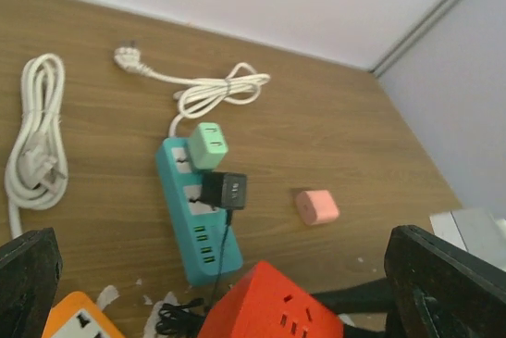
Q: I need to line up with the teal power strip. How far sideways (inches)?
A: Left 0.8 inches.
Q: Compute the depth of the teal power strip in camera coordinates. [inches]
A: 14.4 inches.
